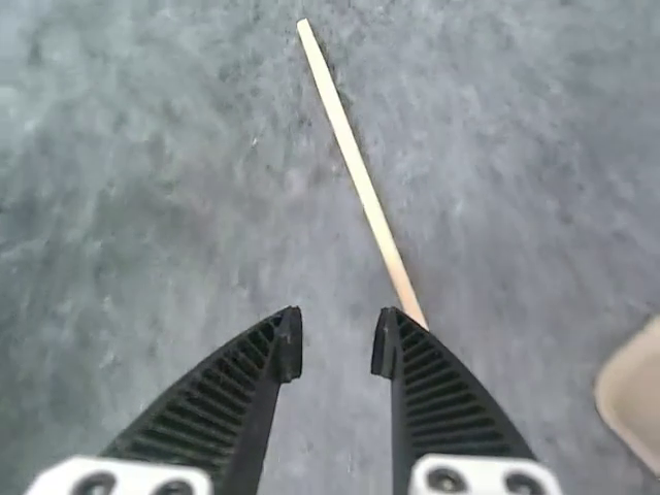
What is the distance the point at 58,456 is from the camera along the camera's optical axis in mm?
180

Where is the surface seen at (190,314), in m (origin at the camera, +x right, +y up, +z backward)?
(-0.056, -0.025, -0.174)

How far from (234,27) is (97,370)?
135mm

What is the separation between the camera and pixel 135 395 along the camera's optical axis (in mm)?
178

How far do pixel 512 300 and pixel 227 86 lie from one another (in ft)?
0.432

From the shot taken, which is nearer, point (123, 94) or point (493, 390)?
point (123, 94)

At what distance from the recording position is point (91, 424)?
0.585 ft

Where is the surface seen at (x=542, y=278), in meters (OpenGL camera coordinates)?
(0.078, -0.012, -0.179)

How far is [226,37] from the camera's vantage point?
0.161 m

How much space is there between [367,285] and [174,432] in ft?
0.332

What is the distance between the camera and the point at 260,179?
0.550 ft

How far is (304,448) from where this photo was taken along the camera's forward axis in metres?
0.184

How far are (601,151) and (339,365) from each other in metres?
0.127

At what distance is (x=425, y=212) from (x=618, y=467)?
13.4 cm

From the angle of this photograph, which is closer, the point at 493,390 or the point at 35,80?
the point at 35,80

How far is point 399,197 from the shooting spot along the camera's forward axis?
0.564ft

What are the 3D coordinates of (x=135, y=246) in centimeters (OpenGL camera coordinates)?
(-7.4, 0.0, -16.9)

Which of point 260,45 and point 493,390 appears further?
point 493,390

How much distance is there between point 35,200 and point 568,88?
19.6 cm

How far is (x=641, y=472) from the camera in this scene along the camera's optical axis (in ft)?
0.634

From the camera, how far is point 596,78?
170mm
